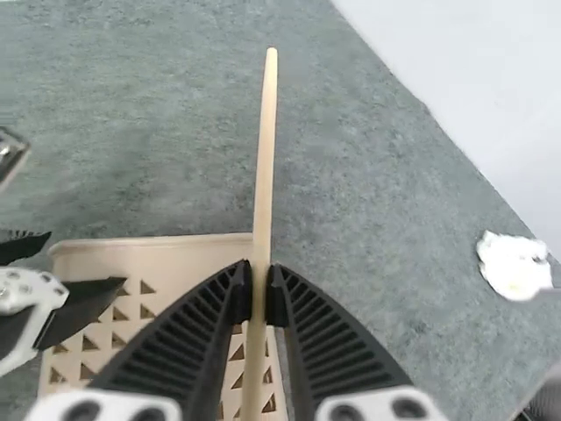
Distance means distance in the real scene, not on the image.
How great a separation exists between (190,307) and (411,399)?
0.194 feet

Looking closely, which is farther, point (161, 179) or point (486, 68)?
point (486, 68)

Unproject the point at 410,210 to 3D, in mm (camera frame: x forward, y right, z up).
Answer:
(419, 129, 0)

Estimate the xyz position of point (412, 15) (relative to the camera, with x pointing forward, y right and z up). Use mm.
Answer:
(475, 147, 234)

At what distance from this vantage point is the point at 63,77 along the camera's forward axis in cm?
39.0

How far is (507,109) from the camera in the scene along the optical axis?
432mm

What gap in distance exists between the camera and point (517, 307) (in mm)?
398

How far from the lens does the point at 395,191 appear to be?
426mm

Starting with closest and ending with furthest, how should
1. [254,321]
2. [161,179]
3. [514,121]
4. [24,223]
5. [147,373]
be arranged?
1. [147,373]
2. [254,321]
3. [24,223]
4. [161,179]
5. [514,121]

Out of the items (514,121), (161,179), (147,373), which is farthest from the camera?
(514,121)

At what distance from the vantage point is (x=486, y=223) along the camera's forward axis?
1.434 ft

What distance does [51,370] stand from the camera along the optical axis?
0.234m

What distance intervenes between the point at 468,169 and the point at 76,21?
469 millimetres

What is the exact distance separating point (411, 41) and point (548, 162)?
0.698 ft

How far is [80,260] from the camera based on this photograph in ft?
0.944

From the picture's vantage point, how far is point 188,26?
46.4 cm

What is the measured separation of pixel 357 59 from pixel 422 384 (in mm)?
384

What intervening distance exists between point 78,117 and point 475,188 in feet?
1.394

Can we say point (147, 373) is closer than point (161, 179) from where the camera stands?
Yes

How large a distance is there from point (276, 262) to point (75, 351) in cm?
16.8

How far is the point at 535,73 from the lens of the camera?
39.9cm

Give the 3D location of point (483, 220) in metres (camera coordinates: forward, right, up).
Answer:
(0.437, 0.214, -0.010)
